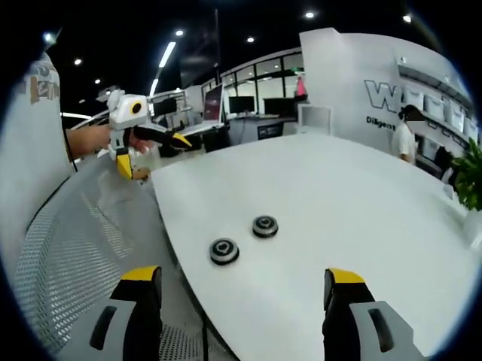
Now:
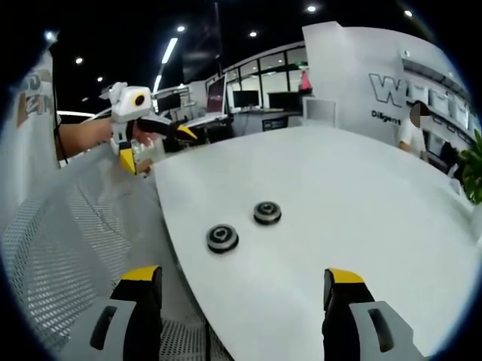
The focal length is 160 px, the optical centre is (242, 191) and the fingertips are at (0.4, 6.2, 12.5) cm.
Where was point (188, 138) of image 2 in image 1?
[184, 145]
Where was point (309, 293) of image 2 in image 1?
[307, 302]
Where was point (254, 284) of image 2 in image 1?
[256, 293]
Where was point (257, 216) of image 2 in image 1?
[256, 230]
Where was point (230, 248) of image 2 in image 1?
[231, 260]
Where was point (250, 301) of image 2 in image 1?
[252, 309]
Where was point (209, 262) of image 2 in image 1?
[213, 274]
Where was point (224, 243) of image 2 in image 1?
[226, 256]
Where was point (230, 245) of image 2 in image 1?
[231, 258]
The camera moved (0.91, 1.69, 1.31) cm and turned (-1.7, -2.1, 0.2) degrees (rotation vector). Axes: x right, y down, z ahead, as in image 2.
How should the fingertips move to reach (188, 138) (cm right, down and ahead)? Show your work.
Match in image 1: (184, 145)
Lens distortion: small
With the camera's turn undone = (184, 145) rotated by (1.7, 2.1, -0.2) degrees = (190, 141)
Disparity in y = 141 - 138 = 3 px, too small to triangulate
Estimated depth: about 29.9 cm
Right of the camera: about -11.0 cm
Down from the camera: about -10.9 cm
From the fingertips = (right, down, depth) - fingertips = (-11.0, -10.9, 29.9) - (0.4, 6.2, 12.5) = (-11.4, -17.1, 17.4) cm
If I closed now, would that point be between the fingertips? no
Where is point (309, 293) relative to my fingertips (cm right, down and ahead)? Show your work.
Match in image 1: (307, 302)
Lens distortion: too large to triangulate
Estimated depth: about 13.9 cm
Right of the camera: about 7.3 cm
Down from the camera: about 11.4 cm
From the fingertips = (right, down, depth) - fingertips = (7.3, 11.4, 13.9) - (0.4, 6.2, 12.5) = (6.9, 5.2, 1.4) cm
If I closed now, would that point be between the fingertips? no
